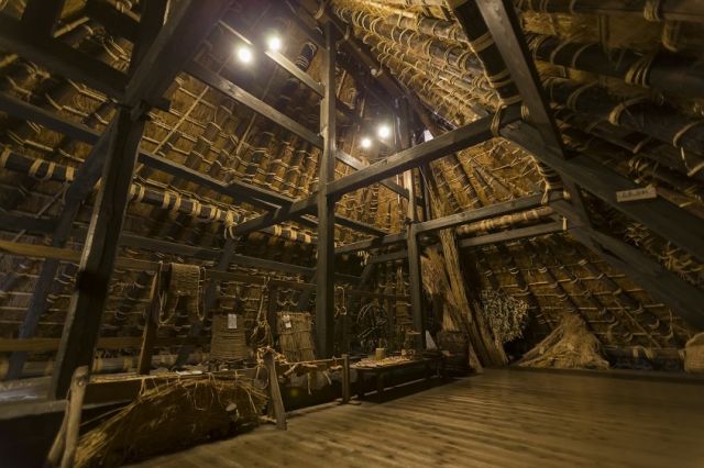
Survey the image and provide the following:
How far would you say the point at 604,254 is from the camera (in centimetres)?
438

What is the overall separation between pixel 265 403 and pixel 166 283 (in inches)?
56.2

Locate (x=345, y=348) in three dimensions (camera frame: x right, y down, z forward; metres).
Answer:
(-0.09, 1.73, 4.65)

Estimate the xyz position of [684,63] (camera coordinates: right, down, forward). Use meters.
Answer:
(1.68, -0.86, 1.56)

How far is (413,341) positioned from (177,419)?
4991mm

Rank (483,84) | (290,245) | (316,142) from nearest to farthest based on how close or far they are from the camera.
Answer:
(483,84), (316,142), (290,245)

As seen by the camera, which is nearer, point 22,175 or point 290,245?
point 22,175

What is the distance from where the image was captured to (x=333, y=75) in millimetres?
5000

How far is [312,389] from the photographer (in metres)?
3.46

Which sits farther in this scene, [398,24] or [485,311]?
[485,311]

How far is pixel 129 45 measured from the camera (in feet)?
14.0

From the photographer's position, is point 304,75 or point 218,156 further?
point 218,156

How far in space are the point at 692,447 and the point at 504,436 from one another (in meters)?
1.17

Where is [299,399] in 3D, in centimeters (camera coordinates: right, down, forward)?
(-56, 178, 333)

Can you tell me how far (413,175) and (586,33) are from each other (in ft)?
14.2

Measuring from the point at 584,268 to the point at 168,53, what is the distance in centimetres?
754

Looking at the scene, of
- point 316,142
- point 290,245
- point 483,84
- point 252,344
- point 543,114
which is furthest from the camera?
point 290,245

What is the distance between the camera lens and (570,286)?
6633 mm

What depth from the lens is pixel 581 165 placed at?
2477 millimetres

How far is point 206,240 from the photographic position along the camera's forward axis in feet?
20.4

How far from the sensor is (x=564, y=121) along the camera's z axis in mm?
2768

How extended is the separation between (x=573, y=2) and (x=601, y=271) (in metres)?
6.21

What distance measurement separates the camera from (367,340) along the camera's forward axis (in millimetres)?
8297
